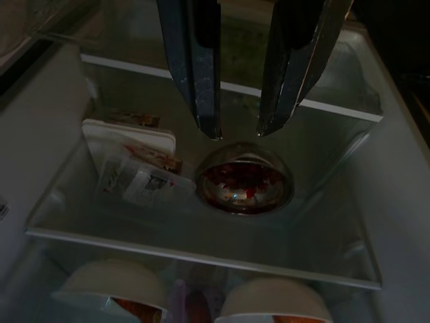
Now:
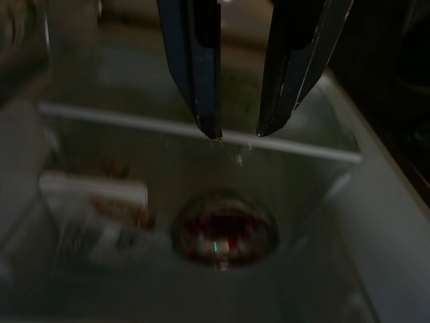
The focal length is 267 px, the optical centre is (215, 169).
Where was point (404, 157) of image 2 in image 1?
[426, 119]
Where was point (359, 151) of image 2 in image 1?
[381, 113]
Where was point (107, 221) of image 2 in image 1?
[139, 164]
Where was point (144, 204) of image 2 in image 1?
[171, 152]
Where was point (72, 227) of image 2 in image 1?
[109, 168]
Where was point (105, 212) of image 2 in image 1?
[137, 157]
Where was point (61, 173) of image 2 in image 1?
[100, 121]
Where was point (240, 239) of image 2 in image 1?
[257, 189]
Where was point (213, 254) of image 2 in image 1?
[231, 201]
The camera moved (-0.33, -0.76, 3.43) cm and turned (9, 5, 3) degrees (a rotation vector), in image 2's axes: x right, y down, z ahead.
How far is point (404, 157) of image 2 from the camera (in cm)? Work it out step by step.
In image 1: (426, 119)
Lens distortion: too large to triangulate
Estimated depth ≈ 36.5 cm
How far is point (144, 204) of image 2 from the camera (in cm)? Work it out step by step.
In image 1: (171, 152)
Lens distortion: small
With the camera's turn undone = (171, 152) rotated by (-9, -5, -3) degrees = (147, 197)
Parallax in y = 197 − 204 = -7 px, too small to triangulate
Estimated depth ≈ 39.1 cm
